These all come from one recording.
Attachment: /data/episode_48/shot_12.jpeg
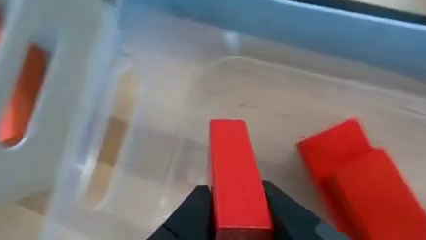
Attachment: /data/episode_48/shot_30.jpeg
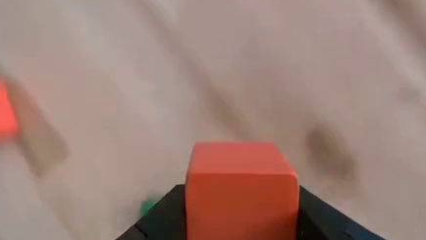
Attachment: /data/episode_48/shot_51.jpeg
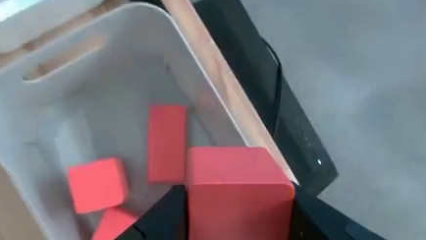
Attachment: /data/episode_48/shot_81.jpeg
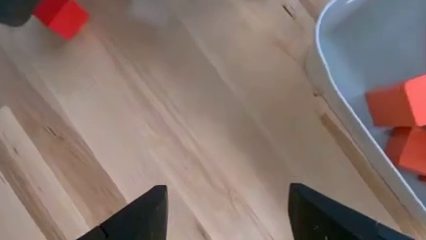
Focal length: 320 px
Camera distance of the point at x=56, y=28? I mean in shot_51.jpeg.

About 26.8 cm

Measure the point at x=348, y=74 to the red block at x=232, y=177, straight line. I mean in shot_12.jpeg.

About 10.7 cm

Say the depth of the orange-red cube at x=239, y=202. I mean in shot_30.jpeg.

About 8.4 cm

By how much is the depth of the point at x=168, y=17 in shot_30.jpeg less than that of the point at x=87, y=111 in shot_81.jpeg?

11.0 cm

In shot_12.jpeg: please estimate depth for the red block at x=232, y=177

About 9.4 cm

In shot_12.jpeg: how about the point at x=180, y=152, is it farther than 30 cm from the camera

No

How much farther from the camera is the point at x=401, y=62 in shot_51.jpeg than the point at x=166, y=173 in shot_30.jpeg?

108.0 cm

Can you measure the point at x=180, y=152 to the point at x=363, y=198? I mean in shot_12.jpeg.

About 9.7 cm

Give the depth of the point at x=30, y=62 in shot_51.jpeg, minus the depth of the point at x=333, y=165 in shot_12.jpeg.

4.0 cm

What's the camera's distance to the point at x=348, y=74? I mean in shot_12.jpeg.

About 16.9 cm

